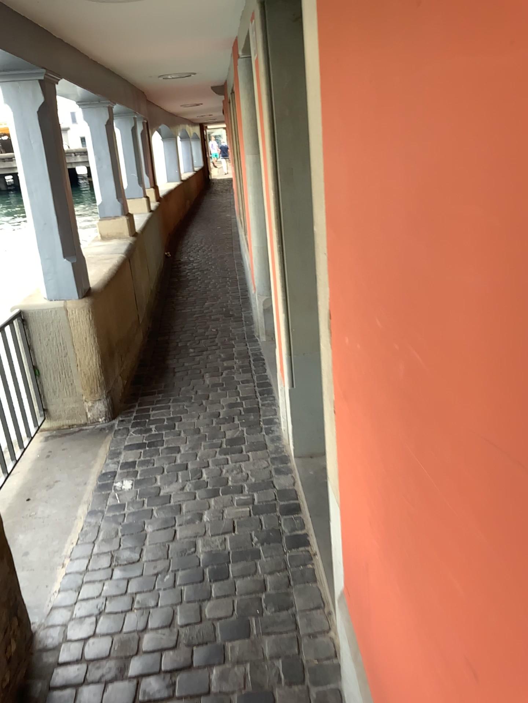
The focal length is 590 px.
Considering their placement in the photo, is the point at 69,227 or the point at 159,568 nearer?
the point at 159,568

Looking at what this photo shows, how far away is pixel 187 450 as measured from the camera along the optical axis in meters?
3.05

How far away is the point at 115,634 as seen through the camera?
191 centimetres

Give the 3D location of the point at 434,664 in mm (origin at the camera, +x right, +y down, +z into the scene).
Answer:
(220, 412, 752)

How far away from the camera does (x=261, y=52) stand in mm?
2352

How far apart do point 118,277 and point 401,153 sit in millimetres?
3484

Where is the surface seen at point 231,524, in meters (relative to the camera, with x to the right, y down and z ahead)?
(-0.13, 0.74, 2.41)

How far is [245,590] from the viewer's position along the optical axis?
80.4 inches

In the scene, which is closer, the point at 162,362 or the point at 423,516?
the point at 423,516

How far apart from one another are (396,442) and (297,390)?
2009 mm

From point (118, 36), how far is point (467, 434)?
3.25 metres

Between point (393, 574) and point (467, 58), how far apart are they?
0.76m

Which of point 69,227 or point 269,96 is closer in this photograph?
point 269,96

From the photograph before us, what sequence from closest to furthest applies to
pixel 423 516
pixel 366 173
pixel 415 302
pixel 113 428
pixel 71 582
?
pixel 415 302
pixel 423 516
pixel 366 173
pixel 71 582
pixel 113 428

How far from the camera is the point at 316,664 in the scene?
1.73 meters

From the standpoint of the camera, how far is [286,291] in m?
2.62

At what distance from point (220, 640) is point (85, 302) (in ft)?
6.80

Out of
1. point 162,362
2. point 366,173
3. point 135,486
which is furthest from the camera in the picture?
point 162,362

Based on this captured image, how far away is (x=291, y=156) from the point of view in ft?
7.41

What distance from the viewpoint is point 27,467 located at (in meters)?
2.98

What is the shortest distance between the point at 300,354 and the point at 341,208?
5.66 feet

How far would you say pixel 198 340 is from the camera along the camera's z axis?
4.59 meters

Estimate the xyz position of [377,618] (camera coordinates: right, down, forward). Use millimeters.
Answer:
(214, 516, 1102)
